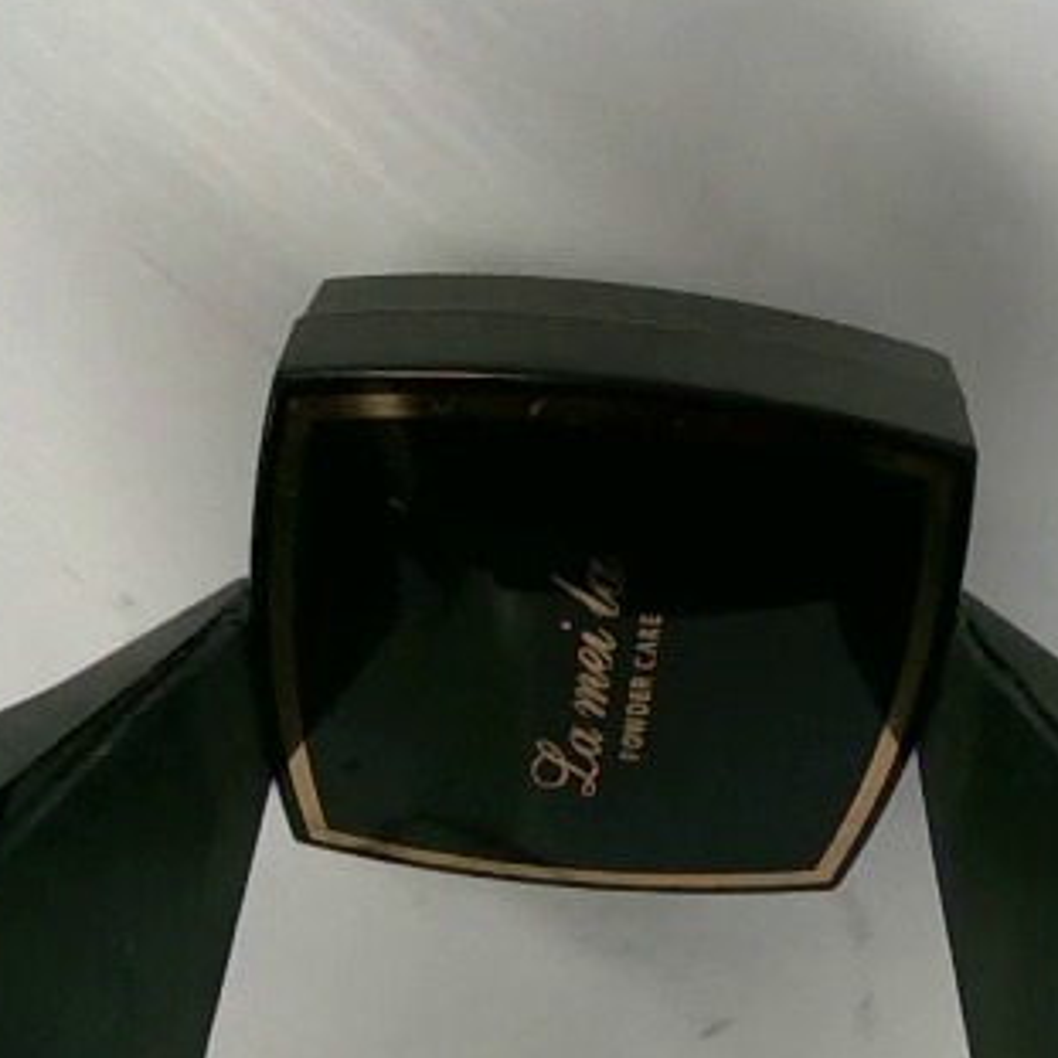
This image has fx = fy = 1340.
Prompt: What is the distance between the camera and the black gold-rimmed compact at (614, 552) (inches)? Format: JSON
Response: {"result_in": 4.7}

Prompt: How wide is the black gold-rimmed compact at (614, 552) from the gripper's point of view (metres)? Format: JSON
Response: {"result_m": 0.065}

